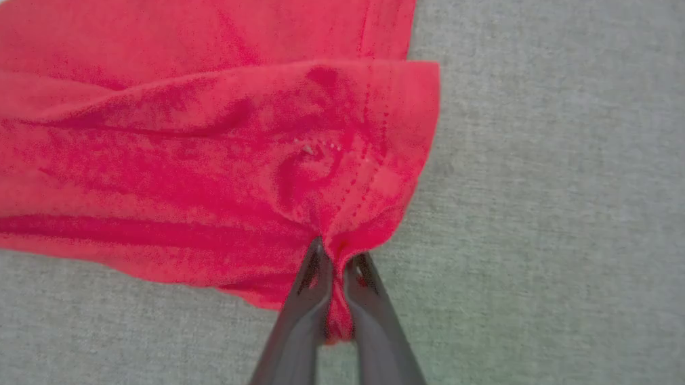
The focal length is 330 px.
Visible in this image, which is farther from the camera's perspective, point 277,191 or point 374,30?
point 374,30

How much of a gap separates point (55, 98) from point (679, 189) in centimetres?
22.0

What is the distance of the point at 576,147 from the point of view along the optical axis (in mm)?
120

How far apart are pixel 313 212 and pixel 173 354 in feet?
0.207

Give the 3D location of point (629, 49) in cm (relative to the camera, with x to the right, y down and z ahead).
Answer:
(11.2, -5.6, 13.3)

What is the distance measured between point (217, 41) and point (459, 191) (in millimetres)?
99

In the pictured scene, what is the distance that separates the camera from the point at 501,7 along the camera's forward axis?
133mm

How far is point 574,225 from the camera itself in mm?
113

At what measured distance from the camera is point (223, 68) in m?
0.120

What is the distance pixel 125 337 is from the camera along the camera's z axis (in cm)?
10.0

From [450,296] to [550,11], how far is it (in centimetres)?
11.7

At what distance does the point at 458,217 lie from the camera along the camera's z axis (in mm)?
112

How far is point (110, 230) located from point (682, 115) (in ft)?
0.687

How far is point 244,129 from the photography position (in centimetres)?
11.2

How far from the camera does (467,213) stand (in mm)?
112

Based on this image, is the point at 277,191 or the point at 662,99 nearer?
the point at 277,191

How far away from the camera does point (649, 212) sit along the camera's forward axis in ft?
0.380

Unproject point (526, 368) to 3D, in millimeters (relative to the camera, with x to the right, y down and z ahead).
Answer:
(60, 57, 102)

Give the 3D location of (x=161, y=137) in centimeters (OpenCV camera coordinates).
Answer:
(-5.9, -1.8, 11.0)

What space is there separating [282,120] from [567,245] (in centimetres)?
10.4
